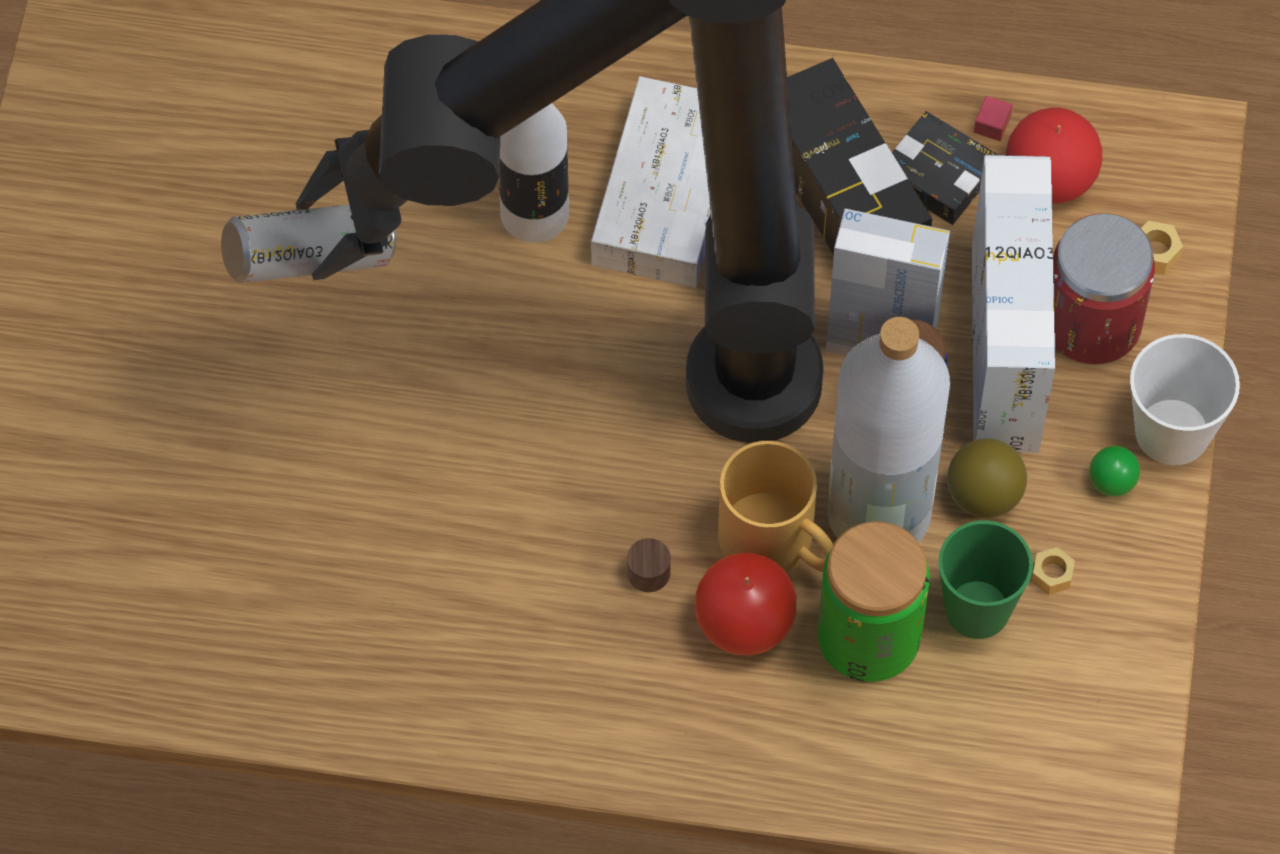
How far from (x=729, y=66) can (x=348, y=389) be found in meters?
0.64

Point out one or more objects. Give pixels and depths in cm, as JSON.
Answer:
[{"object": "box", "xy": [883, 276], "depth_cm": 345.7}, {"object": "cup", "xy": [983, 576], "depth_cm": 348.4}]

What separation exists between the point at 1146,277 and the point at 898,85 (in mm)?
347

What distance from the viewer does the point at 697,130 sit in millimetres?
3647

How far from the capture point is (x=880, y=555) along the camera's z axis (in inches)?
131.94

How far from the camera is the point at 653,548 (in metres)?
3.48

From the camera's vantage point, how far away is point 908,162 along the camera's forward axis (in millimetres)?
3650

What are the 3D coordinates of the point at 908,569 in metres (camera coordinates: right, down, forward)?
(0.214, 0.114, 3.346)

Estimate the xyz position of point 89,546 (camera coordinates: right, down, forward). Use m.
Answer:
(-0.461, 0.100, 3.510)

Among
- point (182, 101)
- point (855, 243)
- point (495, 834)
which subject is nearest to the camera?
point (855, 243)

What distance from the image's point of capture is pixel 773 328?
3391 mm

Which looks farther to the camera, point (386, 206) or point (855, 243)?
point (855, 243)

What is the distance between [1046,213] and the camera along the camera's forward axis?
348.1 cm

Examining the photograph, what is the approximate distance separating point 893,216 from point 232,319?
57.5cm

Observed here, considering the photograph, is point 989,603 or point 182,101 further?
point 182,101

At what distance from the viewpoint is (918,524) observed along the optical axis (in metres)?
3.48

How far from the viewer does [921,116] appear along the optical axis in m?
3.67

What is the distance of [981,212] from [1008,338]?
0.490 feet
